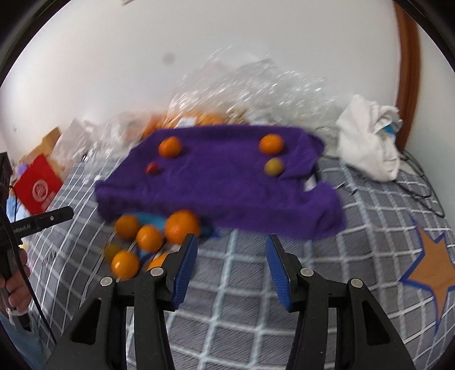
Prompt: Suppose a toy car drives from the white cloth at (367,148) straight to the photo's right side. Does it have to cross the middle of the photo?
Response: no

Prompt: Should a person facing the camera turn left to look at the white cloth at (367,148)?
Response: yes

